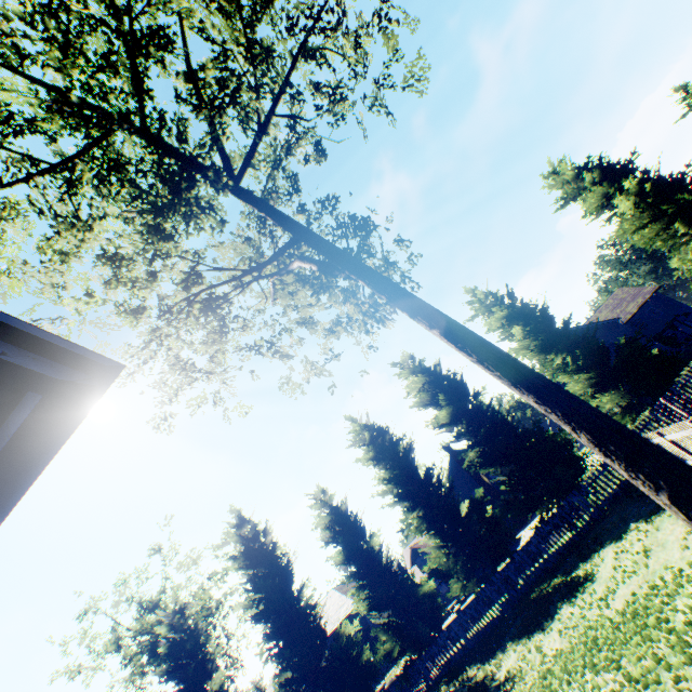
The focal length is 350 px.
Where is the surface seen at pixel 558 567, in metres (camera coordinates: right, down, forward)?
(8.13, 8.46, 13.24)

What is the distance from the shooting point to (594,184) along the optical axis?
812 inches

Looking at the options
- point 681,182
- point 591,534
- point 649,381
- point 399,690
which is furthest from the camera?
point 681,182

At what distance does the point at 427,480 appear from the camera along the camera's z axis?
19969mm

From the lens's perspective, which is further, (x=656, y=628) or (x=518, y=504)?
(x=518, y=504)

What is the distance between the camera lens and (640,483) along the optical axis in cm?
569

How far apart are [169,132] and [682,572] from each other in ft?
53.2

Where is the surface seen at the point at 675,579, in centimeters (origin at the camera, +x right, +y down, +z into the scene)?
(602, 426, 632)

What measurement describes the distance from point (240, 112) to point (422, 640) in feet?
75.9

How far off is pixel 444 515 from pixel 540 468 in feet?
17.3

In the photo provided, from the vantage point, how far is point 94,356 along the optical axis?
5.72ft

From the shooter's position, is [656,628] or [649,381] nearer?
[656,628]

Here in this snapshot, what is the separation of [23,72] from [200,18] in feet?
15.9

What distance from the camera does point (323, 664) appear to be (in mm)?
18984

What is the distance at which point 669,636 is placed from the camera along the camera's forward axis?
527 cm

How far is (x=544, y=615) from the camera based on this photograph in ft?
34.6

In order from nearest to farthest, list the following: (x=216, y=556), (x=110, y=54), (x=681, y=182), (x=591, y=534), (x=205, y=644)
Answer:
(x=110, y=54) < (x=591, y=534) < (x=681, y=182) < (x=205, y=644) < (x=216, y=556)

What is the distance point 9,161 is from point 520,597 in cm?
2399

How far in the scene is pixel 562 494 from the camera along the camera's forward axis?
15227mm

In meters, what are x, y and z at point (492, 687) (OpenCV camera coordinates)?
(4.06, 9.45, 9.59)

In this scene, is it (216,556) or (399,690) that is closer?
(399,690)

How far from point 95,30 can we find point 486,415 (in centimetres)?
2024

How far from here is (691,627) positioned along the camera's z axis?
4.89 metres
